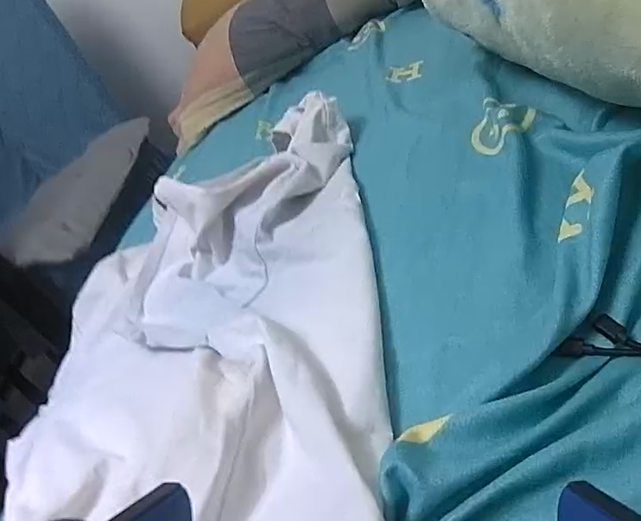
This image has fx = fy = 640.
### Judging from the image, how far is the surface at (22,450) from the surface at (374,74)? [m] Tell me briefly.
Going straight from the surface at (22,450) to the surface at (374,74) covers 0.546 m.

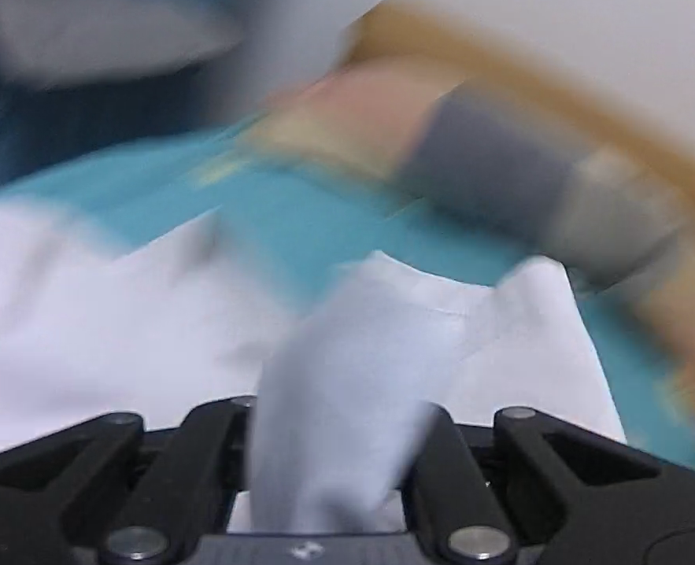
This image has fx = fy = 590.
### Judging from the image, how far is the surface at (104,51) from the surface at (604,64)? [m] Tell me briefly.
Going straight from the surface at (104,51) to the surface at (604,64) covers 0.778 m.

